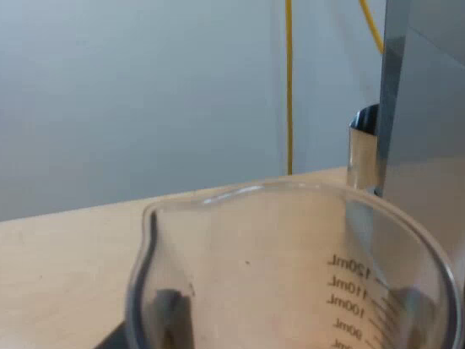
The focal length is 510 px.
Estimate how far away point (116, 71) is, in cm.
84.2
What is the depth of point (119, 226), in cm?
51.3
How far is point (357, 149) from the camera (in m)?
0.46
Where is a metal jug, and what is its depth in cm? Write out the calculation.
Location: (363, 152)
Opposite edges: (362, 188), (364, 107)
Size in the image = √((364 - 362)² + (188 - 107)²) = 81 px
Real size ≈ 7.6 cm
Distance = focal length · real size / size in the image = 510 · 7.6 / 81 = 47.9 cm
